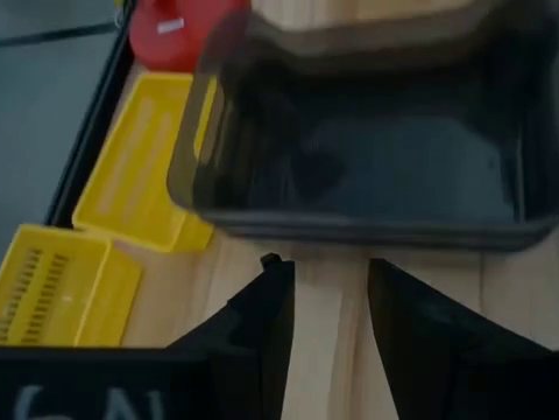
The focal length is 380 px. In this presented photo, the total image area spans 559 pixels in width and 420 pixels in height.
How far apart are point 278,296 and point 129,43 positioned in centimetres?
47.7

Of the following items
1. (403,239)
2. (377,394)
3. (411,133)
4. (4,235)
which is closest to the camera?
(403,239)

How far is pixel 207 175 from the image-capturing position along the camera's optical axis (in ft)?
0.80

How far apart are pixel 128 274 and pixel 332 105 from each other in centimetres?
22.3

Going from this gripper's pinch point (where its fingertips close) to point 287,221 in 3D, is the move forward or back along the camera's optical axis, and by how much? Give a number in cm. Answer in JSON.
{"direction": "forward", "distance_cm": 8.1}

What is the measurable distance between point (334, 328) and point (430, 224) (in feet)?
0.47

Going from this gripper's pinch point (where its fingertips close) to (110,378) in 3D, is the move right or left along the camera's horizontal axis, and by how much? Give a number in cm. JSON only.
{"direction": "left", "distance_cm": 3.2}

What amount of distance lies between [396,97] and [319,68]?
0.208 ft

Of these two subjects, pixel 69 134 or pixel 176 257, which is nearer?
pixel 176 257

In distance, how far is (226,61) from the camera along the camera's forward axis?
0.840 feet

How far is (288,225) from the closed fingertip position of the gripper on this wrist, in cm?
8.8

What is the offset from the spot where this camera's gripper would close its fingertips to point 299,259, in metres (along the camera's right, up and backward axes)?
(0.000, -0.020, -0.197)

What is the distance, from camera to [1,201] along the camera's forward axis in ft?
5.88

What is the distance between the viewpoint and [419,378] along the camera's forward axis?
7.1cm

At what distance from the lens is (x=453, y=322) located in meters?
0.07

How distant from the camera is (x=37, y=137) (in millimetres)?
1880

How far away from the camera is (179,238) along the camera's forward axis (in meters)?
0.30

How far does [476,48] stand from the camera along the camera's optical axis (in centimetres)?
22.9

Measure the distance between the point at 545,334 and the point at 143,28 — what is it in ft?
1.58

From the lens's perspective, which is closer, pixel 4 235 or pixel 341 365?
pixel 341 365

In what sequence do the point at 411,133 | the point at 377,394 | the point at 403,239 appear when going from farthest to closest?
the point at 411,133 > the point at 377,394 > the point at 403,239

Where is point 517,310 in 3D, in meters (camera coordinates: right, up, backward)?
(0.159, -0.067, -0.239)

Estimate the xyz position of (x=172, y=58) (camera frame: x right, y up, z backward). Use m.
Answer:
(-0.113, 0.160, -0.409)

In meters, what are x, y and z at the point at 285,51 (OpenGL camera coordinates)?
(0.005, 0.112, -0.268)

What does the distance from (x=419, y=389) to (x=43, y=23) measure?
2787mm

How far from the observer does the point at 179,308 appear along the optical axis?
32.7cm

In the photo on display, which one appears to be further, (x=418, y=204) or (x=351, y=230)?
(x=418, y=204)
